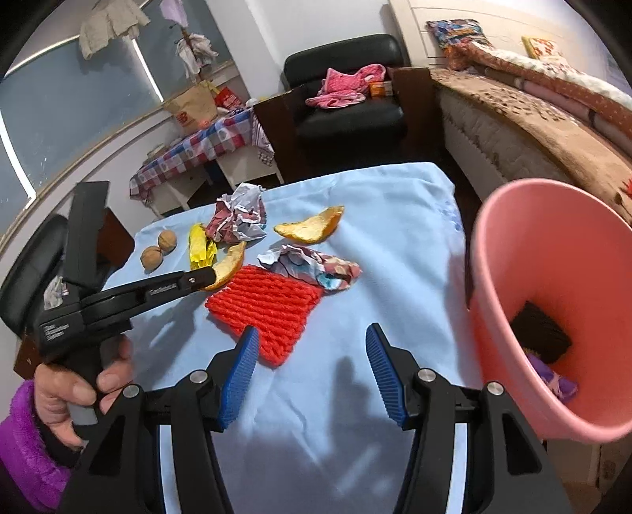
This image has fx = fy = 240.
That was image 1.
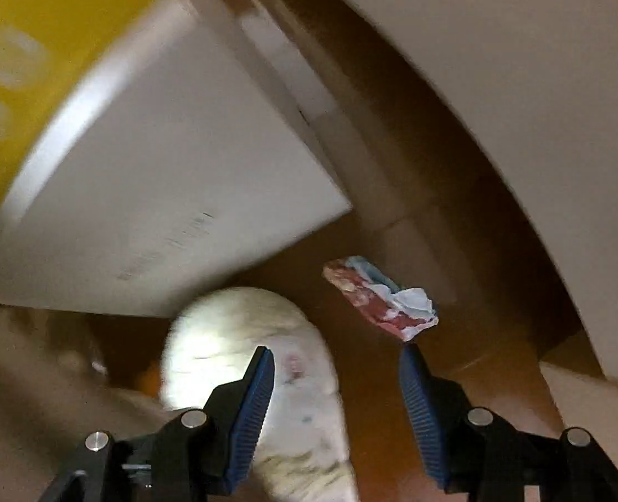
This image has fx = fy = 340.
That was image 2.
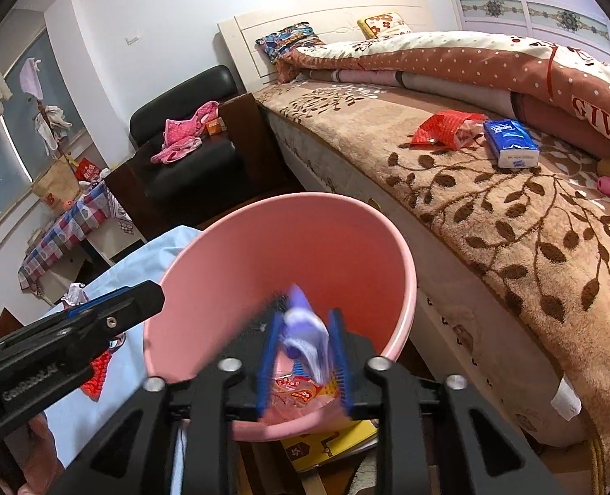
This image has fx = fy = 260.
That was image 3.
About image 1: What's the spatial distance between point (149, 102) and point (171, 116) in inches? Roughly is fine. 13
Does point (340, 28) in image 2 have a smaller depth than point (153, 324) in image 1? no
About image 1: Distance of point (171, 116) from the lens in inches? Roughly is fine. 71
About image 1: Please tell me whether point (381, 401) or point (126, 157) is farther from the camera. point (126, 157)
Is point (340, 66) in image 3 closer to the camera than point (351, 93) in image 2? no
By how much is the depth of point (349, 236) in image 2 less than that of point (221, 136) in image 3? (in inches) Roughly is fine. 40
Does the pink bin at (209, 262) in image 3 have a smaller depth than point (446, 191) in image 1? no
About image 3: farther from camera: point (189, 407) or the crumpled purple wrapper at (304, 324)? crumpled purple wrapper at (304, 324)
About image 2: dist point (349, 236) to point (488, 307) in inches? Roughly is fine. 5
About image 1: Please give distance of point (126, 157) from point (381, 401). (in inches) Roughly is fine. 92
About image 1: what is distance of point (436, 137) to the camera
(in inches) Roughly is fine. 39
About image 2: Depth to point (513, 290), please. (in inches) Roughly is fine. 9
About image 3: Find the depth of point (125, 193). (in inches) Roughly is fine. 44
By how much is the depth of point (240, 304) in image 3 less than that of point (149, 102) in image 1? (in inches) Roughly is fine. 48
